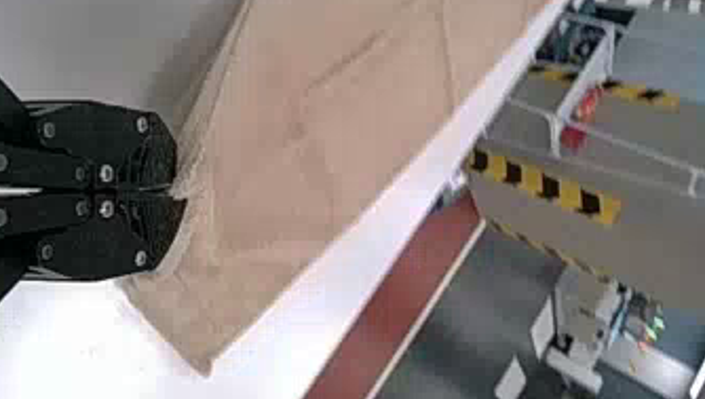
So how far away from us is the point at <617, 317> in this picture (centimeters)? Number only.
858.0
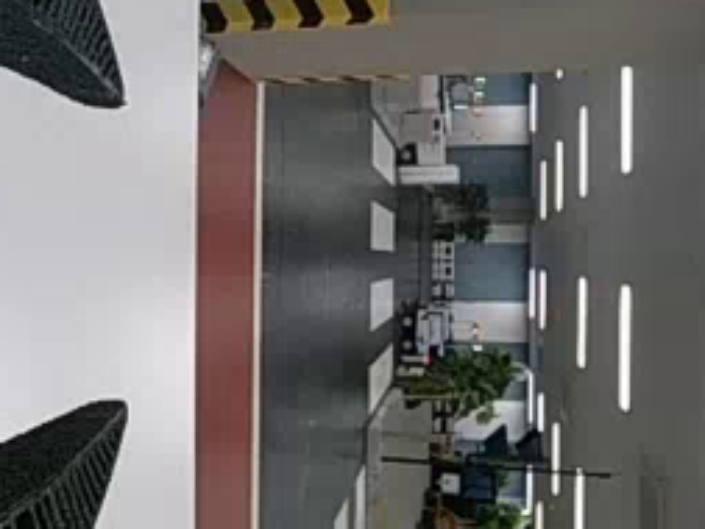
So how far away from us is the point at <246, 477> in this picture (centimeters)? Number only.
310.0
